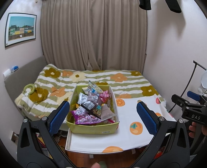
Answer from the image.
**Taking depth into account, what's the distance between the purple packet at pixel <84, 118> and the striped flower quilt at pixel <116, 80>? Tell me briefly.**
Looks like 111 cm.

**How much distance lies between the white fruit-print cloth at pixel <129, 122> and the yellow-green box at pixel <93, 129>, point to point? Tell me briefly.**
Best guess: 27 cm.

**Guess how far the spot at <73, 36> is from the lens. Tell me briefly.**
Maybe 133 cm.

